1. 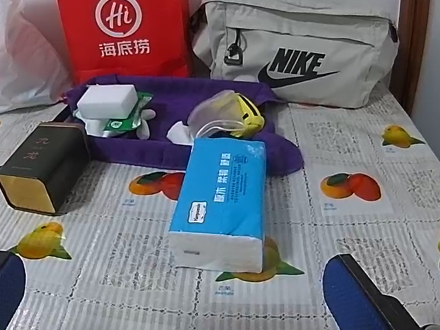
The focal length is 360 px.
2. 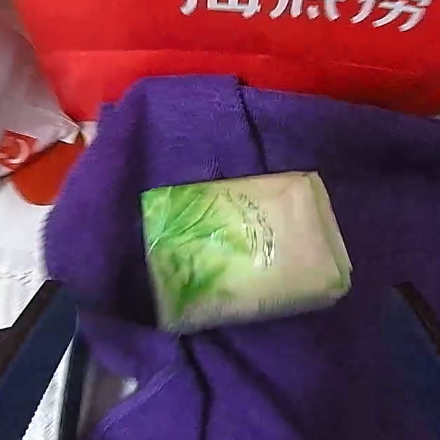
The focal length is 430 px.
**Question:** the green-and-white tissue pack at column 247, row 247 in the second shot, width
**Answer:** Close to 76 millimeters.

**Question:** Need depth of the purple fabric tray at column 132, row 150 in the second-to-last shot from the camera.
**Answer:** 493 millimeters.

